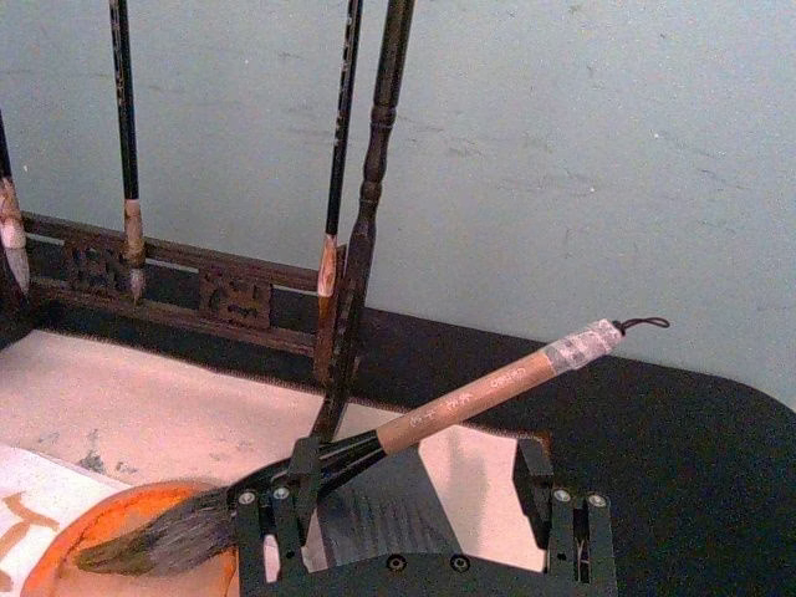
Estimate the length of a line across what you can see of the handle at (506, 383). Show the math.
Real size ≈ 11.2 cm
Edges: (382, 444), (618, 329)
Apparent size = √((618 − 382)² + (444 − 329)²) = 263 px
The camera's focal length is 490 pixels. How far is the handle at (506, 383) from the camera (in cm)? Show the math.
Distance = focal length × real size ÷ apparent size = 490 × 11.2 ÷ 263 = 20.9 cm
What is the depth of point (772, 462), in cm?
37.2
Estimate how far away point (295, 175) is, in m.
0.456
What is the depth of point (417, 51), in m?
0.396
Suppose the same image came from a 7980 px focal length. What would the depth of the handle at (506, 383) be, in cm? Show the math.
Distance = focal length × real size ÷ apparent size = 7980 × 11.2 ÷ 263 = 339.8 cm
